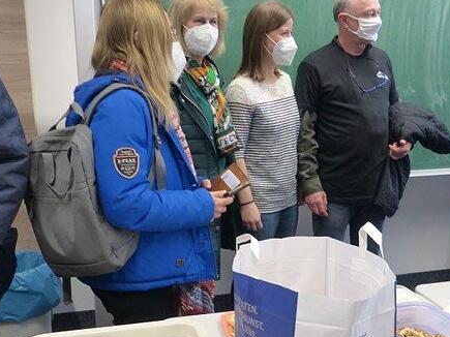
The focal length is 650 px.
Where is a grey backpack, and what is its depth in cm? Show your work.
Position in the image: (78, 197)
Opposite edges: (67, 295), (78, 104)
Size in the image = sqrt((78 - 67)**2 + (295 - 104)**2) = 191 px
Physical size ~ 49.2 cm
Depth = focal length * physical size / size in the image = 650 * 49.2 / 191 = 167.4 cm
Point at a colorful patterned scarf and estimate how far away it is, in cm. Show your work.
Position in the image: (216, 103)
Opposite edges: (193, 59), (232, 152)
Size in the image = sqrt((232 - 193)**2 + (152 - 59)**2) = 101 px
Physical size ~ 33.5 cm
Depth = focal length * physical size / size in the image = 650 * 33.5 / 101 = 215.6 cm
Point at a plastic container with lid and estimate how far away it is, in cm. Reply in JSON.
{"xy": [449, 329], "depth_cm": 152.2}
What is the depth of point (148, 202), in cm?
169.2
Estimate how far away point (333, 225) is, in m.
2.679
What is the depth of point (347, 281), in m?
1.423
